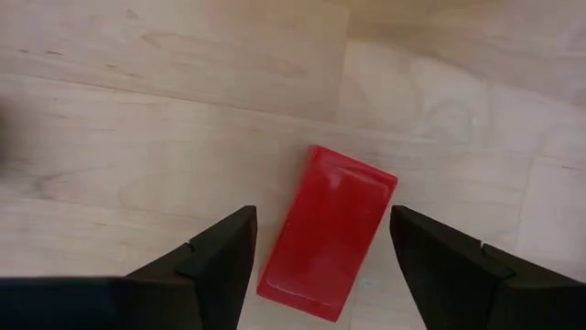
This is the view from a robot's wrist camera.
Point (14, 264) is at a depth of 5 inches.
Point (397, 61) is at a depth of 5 inches.
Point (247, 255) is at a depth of 4 inches.
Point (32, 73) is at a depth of 4 inches.
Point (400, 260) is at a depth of 4 inches.
